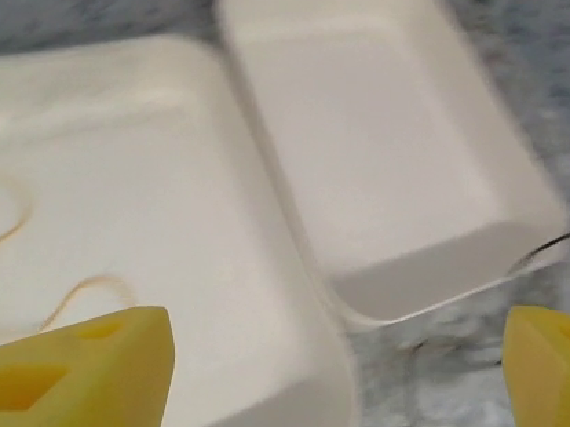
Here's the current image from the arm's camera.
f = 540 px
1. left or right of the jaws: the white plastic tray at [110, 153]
left
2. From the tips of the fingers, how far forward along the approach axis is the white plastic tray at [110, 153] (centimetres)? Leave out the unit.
35.9
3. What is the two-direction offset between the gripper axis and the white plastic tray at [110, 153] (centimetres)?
20.3 left, 15.3 down
